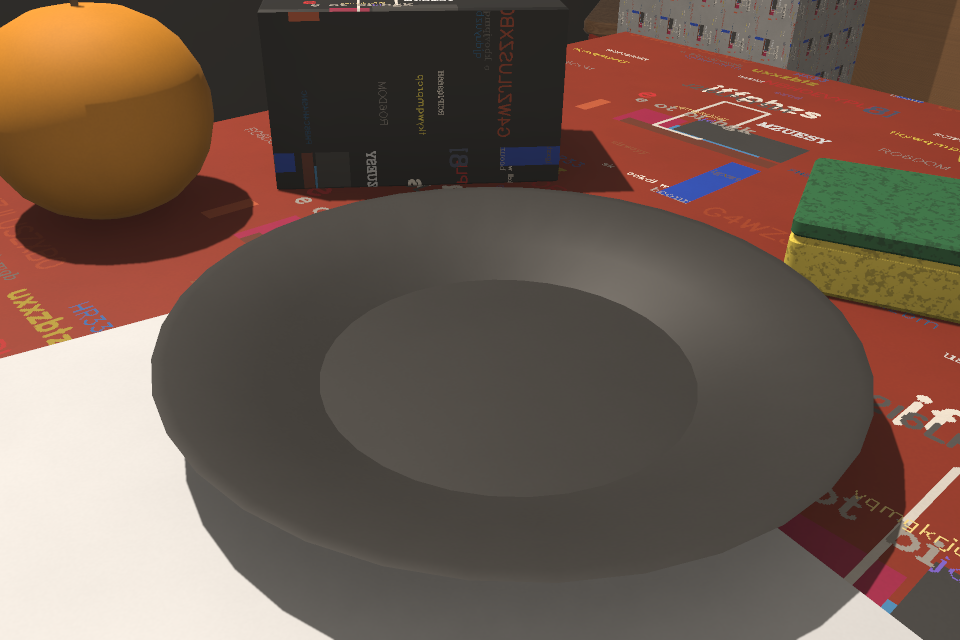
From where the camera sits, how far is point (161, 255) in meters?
0.29

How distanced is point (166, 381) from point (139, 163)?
0.12m

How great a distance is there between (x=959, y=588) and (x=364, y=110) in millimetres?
249

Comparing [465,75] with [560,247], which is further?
[465,75]

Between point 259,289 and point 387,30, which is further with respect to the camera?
point 387,30

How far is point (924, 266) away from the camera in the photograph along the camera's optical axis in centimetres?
25.8

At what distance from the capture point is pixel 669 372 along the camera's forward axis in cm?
22.8

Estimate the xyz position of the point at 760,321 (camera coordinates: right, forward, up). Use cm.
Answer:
(7.6, 23.4, 0.0)

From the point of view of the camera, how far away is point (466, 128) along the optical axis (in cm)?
33.8

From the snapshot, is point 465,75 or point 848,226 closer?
point 848,226

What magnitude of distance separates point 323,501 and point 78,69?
179 millimetres

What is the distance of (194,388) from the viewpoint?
0.20 metres

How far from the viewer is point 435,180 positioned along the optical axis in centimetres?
34.8

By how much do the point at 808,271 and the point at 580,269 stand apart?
0.07 metres

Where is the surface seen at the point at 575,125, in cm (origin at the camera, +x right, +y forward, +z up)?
(4.6, 41.6, 9.3)

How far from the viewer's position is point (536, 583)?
0.17 m

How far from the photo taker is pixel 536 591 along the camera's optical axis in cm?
17.0
